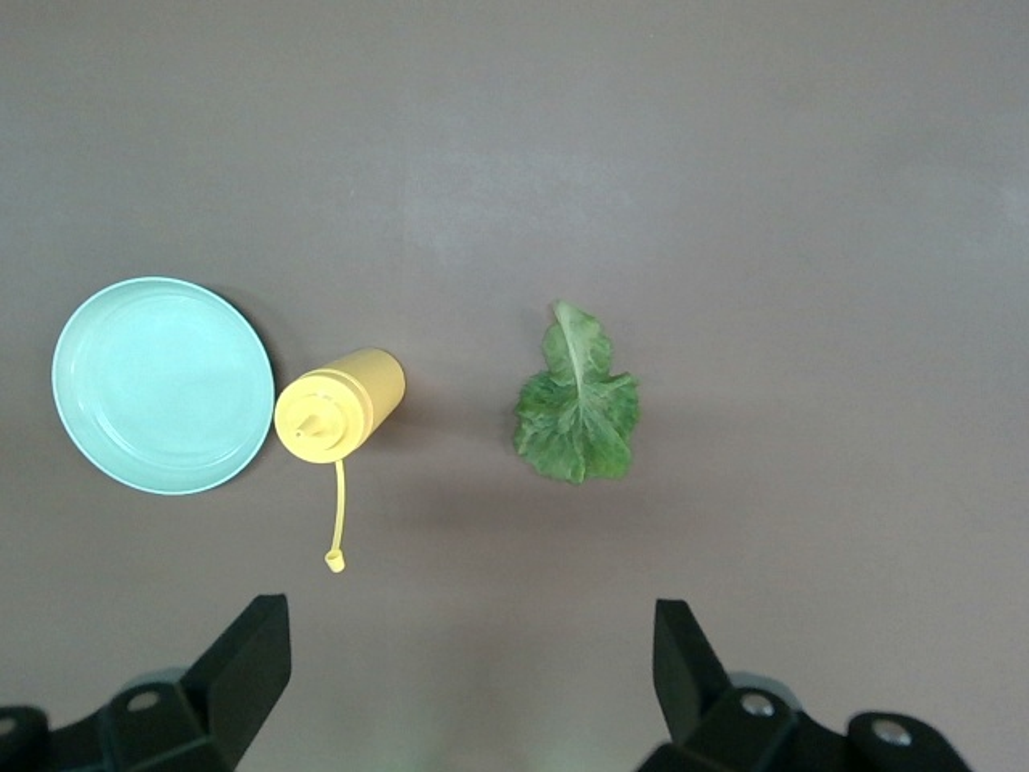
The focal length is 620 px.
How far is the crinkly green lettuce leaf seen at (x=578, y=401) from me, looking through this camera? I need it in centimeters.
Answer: approx. 56.6 cm
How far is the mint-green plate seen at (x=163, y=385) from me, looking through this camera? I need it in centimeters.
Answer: approx. 57.2 cm
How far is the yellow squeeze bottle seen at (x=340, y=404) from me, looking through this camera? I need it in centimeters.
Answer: approx. 41.6 cm
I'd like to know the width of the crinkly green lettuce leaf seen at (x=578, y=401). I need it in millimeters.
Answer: approx. 110 mm
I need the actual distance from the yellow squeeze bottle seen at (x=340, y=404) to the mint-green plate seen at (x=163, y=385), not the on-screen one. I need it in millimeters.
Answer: approx. 262 mm
